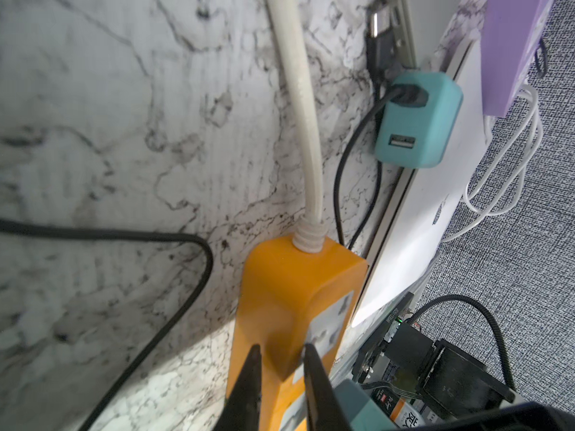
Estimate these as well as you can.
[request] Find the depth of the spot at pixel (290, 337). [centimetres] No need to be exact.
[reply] It's 7 cm away.
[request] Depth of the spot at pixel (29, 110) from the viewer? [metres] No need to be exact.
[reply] Approximately 0.03 m.
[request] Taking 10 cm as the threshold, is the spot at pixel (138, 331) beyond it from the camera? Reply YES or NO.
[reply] NO.
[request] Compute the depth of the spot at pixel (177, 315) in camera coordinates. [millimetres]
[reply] It's roughly 69 mm from the lens.
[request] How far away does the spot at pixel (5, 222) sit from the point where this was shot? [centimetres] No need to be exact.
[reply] Maybe 4 cm.
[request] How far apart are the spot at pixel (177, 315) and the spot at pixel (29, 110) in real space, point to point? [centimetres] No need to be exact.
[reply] About 6 cm apart.
